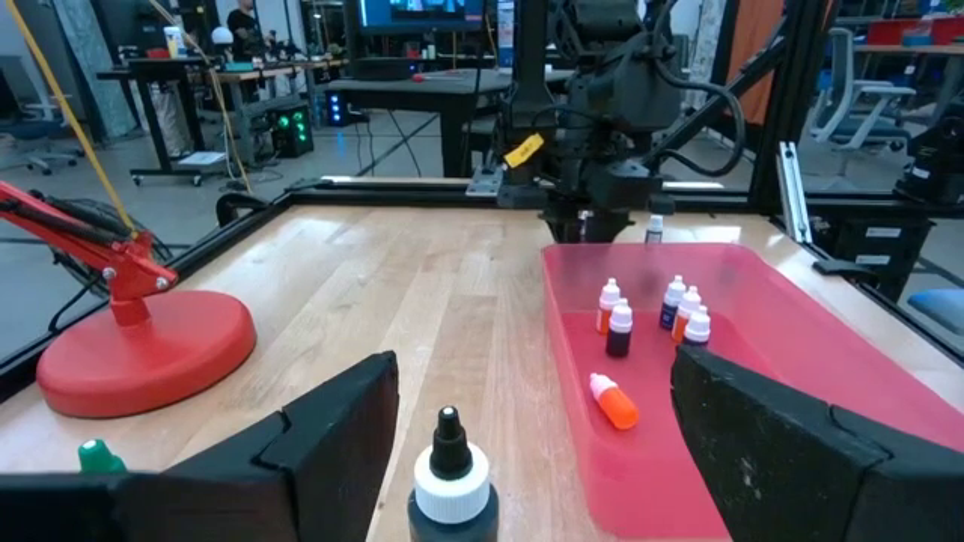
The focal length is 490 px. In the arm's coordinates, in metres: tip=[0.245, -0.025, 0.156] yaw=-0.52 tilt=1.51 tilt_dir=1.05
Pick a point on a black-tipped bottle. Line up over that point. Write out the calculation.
Black-tipped bottle: pixel (449, 482)
Where the gripper would land: below the image
Error right in the image ≈ -0.022 m
Error up in the image ≈ 0.038 m
Image right, in the arm's axes = (cos(yaw), sin(yaw)) = (cos(-0.52), sin(-0.52)) = (0.868, -0.497)
Image up, in the arm's axes = (-sin(yaw), cos(yaw)) = (0.497, 0.868)
Move = error right × image right + error up × image up = -0.022 × (0.868, -0.497) + 0.038 × (0.497, 0.868) = (0.000, 0.044) m
New position = tip + move = (0.245, -0.025) + (0.000, 0.044) = (0.245, 0.019) m
Length of the move = √(0.000² + 0.044²) = 0.044 m
Lined up before the move (within 0.02 m)? 0.044 ≥ 0.02, so no
